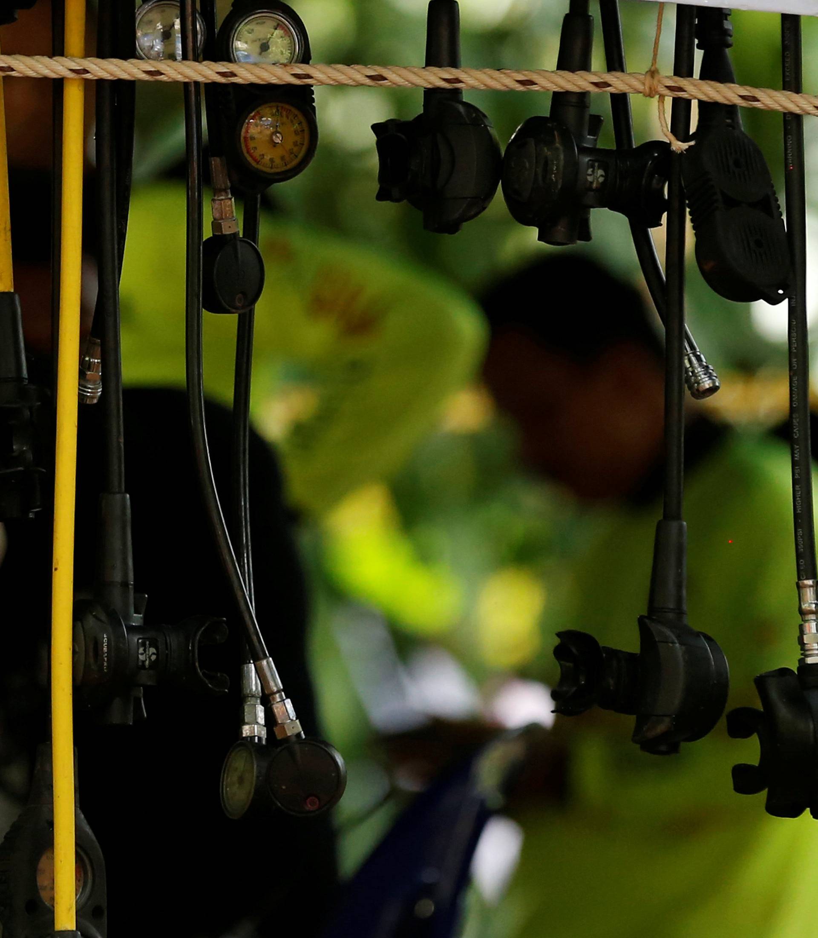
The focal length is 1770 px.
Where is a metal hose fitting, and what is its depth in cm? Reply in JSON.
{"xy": [252, 706], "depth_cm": 134.6}
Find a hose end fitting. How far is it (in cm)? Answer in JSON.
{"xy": [277, 700], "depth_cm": 131.2}
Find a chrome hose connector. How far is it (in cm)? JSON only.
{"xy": [221, 199], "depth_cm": 131.8}
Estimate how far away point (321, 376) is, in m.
1.69
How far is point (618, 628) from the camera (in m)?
1.77
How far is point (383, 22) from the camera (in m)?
1.69
